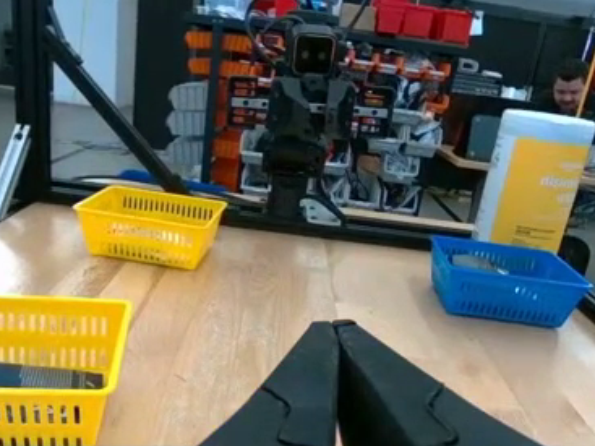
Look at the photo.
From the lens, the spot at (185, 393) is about 38 cm away.
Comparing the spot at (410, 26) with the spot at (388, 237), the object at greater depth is the spot at (410, 26).
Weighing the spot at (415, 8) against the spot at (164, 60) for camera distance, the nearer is the spot at (415, 8).
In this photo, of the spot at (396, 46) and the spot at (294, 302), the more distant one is the spot at (396, 46).
